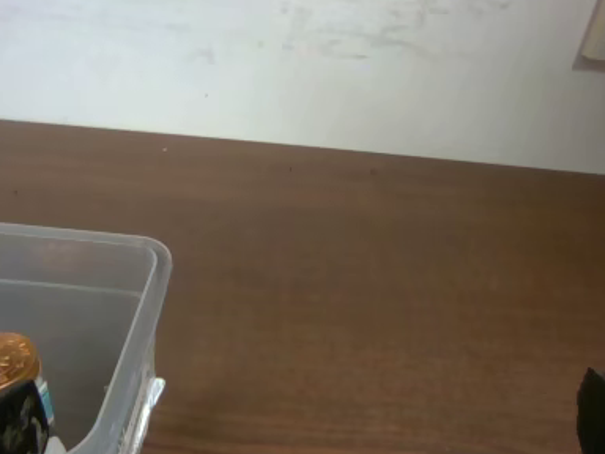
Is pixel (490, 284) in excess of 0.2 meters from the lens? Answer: yes
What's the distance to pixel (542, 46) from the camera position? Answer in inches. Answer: 22.4 inches
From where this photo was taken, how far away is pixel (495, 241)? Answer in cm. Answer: 49.1 centimeters
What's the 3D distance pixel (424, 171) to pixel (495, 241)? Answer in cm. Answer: 14.4 centimeters
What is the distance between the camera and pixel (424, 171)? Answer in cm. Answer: 60.5 centimeters
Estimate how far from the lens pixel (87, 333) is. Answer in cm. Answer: 28.1 centimeters
